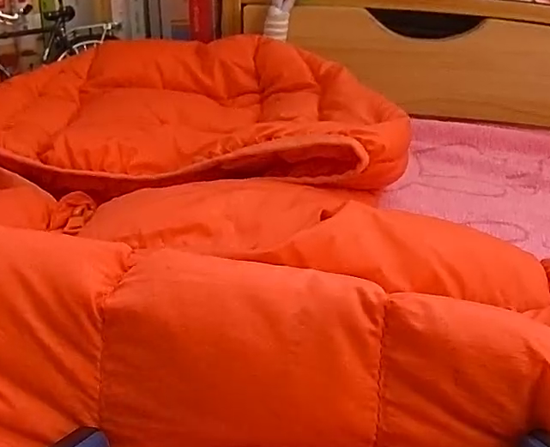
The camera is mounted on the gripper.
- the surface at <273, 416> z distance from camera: 14.9 centimetres
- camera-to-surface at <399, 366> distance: 14.8 centimetres
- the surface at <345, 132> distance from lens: 26.4 centimetres
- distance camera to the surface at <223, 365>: 14.8 centimetres
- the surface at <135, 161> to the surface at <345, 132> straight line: 9.4 centimetres
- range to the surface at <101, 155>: 28.4 centimetres
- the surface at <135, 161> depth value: 28.6 centimetres
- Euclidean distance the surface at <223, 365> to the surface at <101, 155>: 16.4 centimetres
